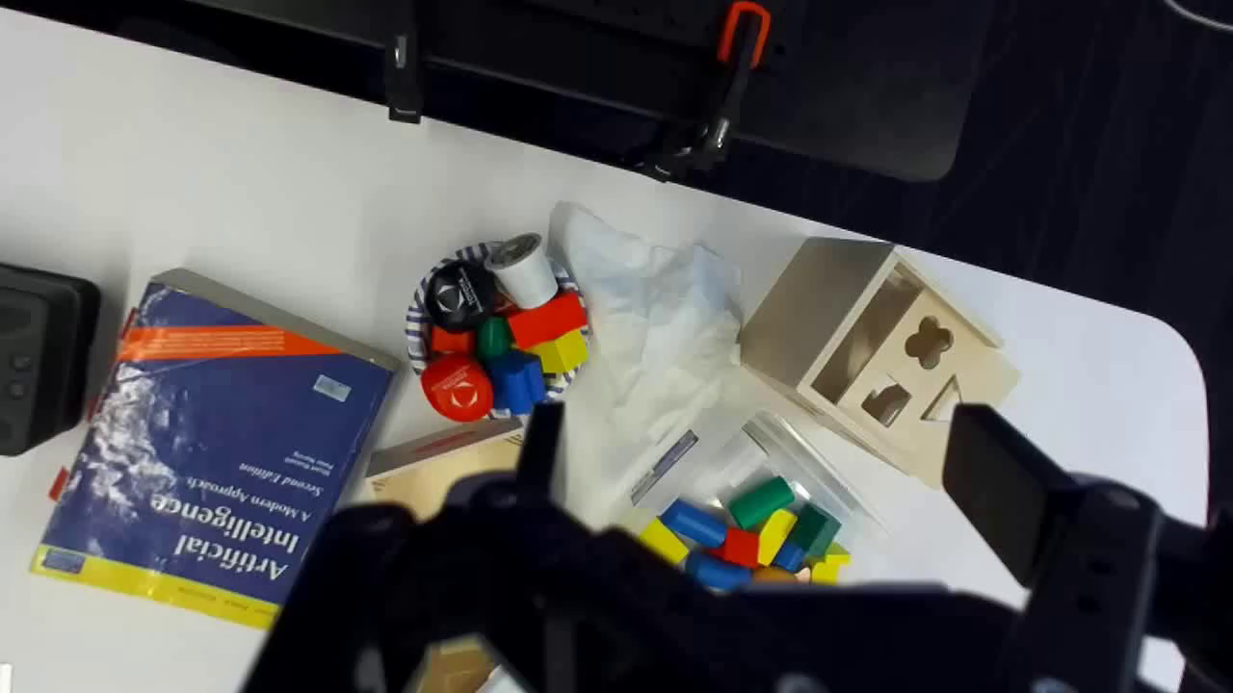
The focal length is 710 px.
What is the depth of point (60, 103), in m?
0.521
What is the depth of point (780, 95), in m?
0.567
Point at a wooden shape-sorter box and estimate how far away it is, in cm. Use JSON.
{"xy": [862, 340], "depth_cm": 58.6}
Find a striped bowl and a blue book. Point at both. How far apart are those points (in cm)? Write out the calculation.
Striped bowl: pixel (473, 253), depth ~ 58.5 cm
Blue book: pixel (242, 397), depth ~ 55.1 cm
Difference across the image ~ 20.9 cm
Depth difference = 58.5 - 55.1 = 3.4 cm
Straight-line distance = sqrt(difference across the image**2 + depth difference**2) = sqrt(20.9**2 + 3.4**2) = 21.2 cm
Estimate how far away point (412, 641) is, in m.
0.109
